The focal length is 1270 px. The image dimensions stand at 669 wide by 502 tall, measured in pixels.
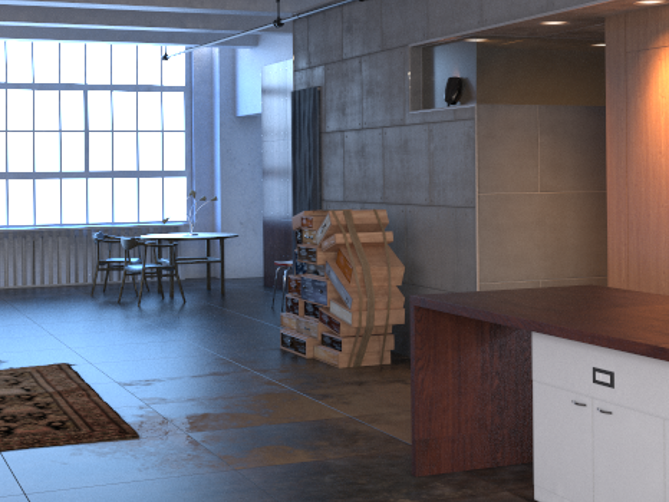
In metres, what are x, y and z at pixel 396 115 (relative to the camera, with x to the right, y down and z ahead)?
(0.55, -1.21, 11.26)

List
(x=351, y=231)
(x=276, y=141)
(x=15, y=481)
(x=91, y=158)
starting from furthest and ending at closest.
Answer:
1. (x=91, y=158)
2. (x=276, y=141)
3. (x=351, y=231)
4. (x=15, y=481)

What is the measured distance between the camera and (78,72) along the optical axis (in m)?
19.4

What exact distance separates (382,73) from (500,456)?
17.4ft

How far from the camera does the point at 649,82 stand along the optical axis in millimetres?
8426

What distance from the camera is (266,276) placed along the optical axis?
60.3 feet

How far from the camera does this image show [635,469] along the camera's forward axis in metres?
5.07

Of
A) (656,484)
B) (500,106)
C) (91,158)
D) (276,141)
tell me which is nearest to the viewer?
(656,484)

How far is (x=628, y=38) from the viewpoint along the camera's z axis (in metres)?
8.64

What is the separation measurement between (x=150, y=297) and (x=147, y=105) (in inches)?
156

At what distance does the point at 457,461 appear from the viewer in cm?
691

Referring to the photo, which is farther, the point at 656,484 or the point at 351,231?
the point at 351,231

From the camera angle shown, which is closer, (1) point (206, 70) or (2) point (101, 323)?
(2) point (101, 323)

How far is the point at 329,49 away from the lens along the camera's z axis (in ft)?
42.0

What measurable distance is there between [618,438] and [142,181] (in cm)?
1533

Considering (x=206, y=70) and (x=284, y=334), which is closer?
(x=284, y=334)

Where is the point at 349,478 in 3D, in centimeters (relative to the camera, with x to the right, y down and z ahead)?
(9, 120, 684)

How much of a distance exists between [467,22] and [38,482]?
4928 millimetres

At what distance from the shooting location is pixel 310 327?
37.0ft

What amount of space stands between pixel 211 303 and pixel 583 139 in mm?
7119

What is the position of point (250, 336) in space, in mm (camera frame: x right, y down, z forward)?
(-821, 841, 12837)

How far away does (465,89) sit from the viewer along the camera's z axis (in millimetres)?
10190

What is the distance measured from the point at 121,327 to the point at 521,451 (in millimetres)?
7518
